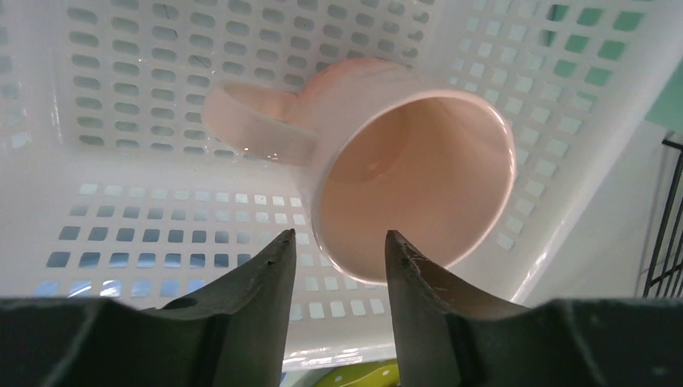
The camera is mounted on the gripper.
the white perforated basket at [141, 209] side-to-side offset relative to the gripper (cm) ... left by 10.1
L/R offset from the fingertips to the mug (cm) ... right by 3.4
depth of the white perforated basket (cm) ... 17.5
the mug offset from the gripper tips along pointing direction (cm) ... 7.6
